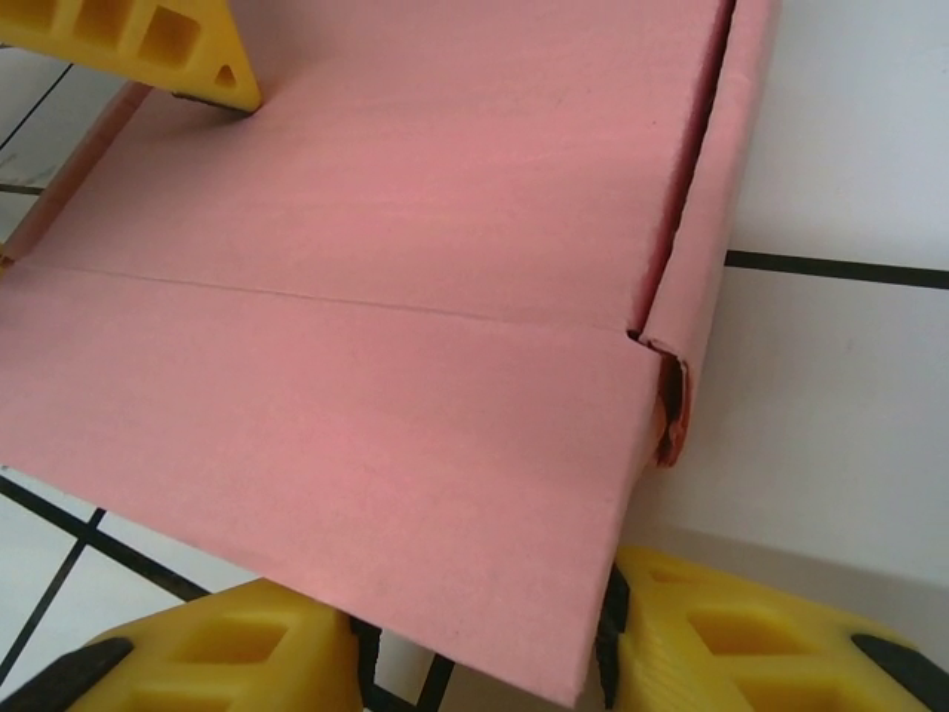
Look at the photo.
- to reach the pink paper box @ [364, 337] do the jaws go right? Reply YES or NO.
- NO
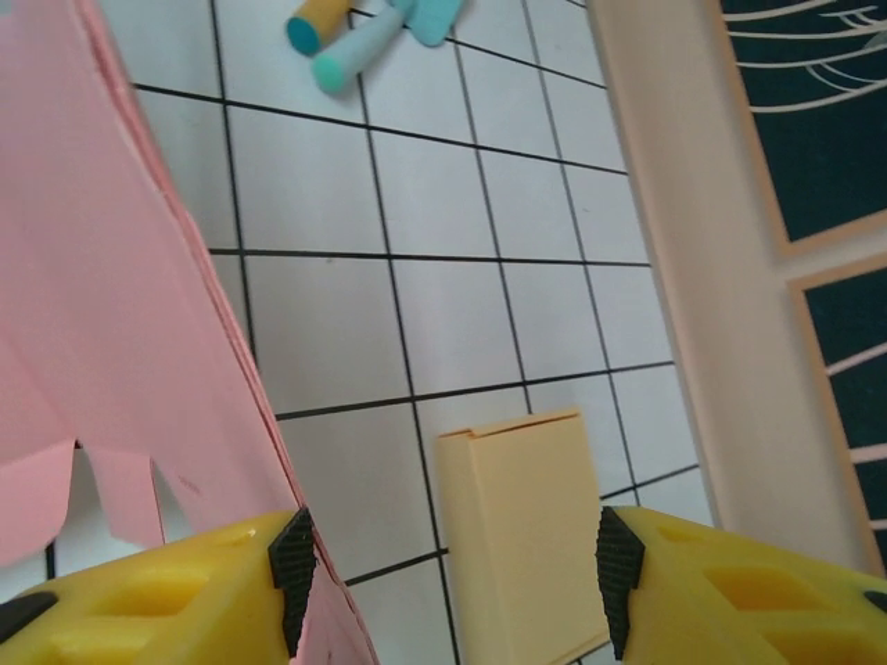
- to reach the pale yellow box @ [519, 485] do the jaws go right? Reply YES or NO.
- YES
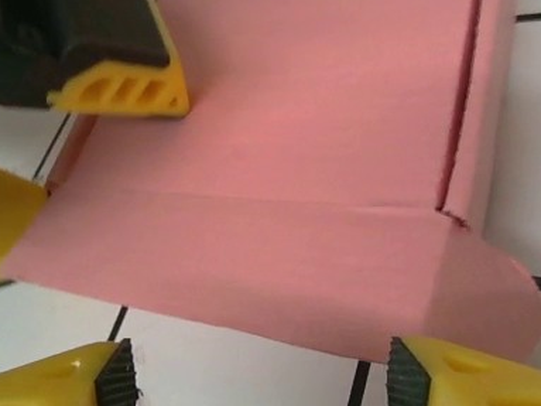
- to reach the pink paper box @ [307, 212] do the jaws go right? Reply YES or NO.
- YES
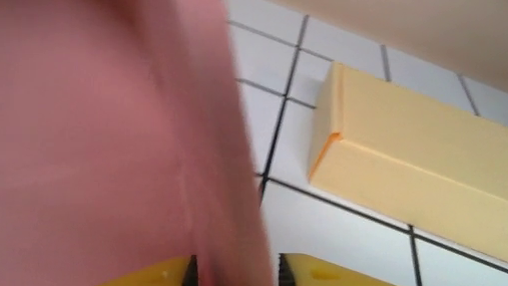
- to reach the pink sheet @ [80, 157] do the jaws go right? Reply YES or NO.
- NO
